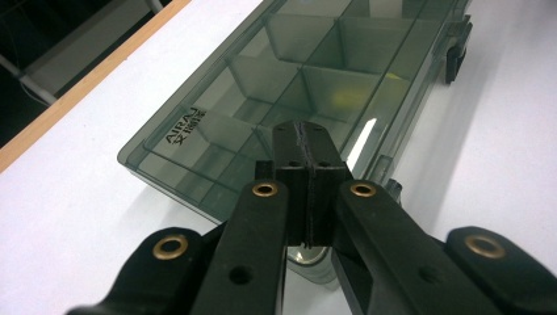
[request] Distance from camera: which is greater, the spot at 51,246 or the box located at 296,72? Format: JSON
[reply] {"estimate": "spot at 51,246"}
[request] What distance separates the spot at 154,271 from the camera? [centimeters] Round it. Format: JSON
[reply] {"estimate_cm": 5}
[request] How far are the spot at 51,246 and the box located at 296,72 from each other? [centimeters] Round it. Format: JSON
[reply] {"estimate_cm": 21}
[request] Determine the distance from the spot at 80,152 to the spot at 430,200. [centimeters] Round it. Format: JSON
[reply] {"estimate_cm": 28}
